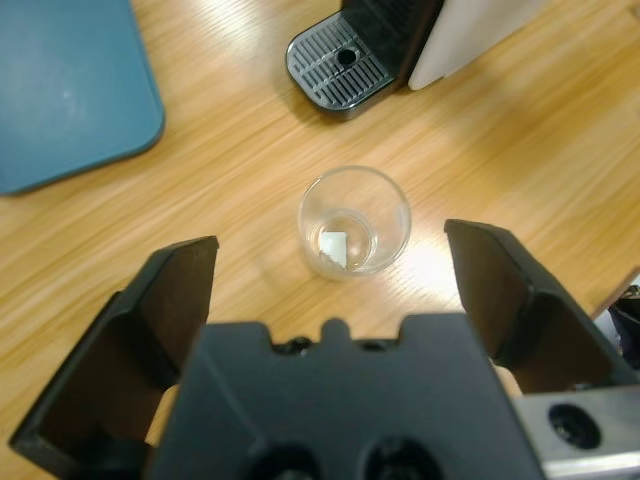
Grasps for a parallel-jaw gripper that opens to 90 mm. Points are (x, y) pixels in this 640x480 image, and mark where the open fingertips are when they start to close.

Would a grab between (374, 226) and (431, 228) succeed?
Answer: Yes

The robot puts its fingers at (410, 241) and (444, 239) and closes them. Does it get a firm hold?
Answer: No

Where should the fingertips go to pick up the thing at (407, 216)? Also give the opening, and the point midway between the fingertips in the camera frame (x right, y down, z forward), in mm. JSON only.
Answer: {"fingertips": [[385, 222], [420, 221]], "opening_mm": 32, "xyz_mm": [69, -34, 265]}

